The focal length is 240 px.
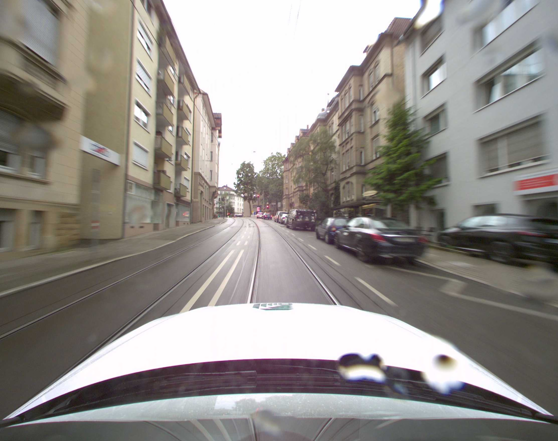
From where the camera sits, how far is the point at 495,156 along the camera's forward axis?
11.5m

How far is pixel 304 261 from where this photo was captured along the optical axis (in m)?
7.58

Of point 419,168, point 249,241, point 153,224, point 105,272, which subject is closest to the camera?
point 105,272

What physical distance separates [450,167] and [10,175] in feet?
63.0

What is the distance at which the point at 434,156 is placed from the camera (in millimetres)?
15199

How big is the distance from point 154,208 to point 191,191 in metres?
8.97

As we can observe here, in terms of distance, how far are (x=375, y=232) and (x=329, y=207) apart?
25.1m

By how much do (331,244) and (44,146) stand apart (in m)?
12.3

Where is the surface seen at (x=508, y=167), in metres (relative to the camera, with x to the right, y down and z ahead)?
(9.96, -2.30, 10.95)

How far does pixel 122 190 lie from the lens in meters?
13.4

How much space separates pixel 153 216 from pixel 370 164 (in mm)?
19729

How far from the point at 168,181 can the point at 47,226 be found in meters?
11.0

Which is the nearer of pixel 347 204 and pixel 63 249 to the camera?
pixel 63 249

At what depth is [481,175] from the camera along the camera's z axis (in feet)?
39.3

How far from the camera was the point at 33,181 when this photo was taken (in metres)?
8.05

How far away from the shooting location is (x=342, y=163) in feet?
92.6

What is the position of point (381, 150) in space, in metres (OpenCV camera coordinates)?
(6.90, -4.69, 16.65)

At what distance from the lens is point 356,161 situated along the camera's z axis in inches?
968

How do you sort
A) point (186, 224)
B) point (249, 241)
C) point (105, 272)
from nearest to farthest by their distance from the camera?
1. point (105, 272)
2. point (249, 241)
3. point (186, 224)

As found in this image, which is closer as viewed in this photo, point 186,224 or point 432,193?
point 432,193

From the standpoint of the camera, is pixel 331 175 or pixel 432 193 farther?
pixel 331 175

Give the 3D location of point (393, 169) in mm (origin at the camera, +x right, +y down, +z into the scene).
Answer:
(6962, -3104, 15141)

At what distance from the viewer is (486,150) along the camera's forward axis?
12.0m
